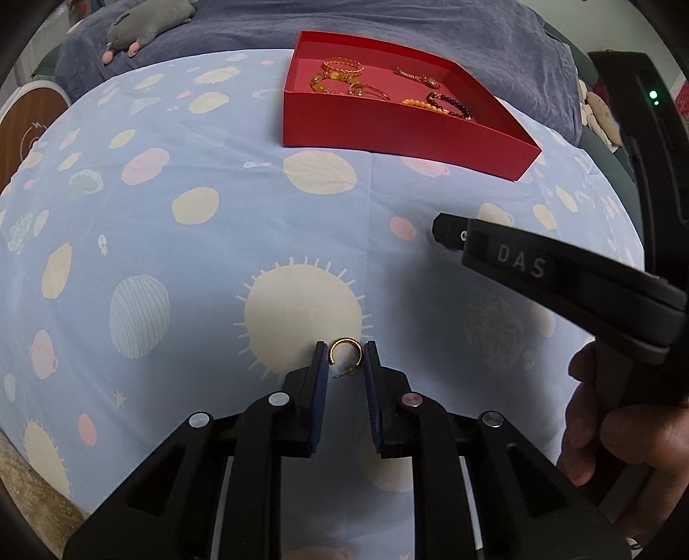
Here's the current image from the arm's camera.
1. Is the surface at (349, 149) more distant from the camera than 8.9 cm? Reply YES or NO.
YES.
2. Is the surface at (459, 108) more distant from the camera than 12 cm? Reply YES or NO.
YES.
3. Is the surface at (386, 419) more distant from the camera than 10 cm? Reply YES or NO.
NO.
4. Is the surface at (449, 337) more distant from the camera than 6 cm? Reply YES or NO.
YES.
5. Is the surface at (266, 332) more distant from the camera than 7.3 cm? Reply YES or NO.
YES.
